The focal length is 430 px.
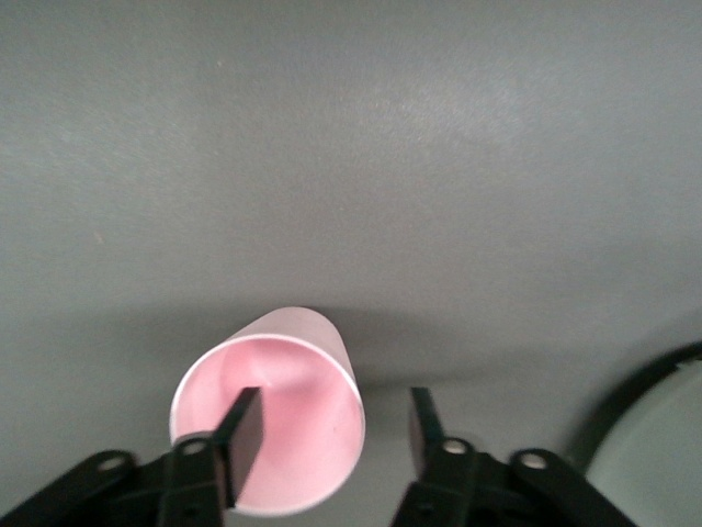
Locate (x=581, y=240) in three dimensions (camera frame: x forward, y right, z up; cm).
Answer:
(24.0, 13.0, 1.4)

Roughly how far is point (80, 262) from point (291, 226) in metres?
0.120

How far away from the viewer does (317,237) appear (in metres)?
0.237

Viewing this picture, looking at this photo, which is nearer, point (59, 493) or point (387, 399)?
point (59, 493)

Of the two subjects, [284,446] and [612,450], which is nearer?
[284,446]

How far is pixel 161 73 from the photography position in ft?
0.734

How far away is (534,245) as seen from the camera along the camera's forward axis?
0.787 ft

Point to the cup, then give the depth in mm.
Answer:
(297, 438), 200 mm

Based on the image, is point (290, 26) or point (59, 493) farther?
point (290, 26)

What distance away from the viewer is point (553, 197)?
236mm

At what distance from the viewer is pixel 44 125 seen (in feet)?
0.741

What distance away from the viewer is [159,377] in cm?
24.5

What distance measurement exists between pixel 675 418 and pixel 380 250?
0.173m

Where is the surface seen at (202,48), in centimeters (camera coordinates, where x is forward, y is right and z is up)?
(22.3, -8.0, 11.4)

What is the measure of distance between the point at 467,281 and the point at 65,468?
0.262 meters

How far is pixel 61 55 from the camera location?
0.727 feet

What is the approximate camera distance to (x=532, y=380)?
0.250m

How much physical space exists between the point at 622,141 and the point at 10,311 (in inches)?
14.03
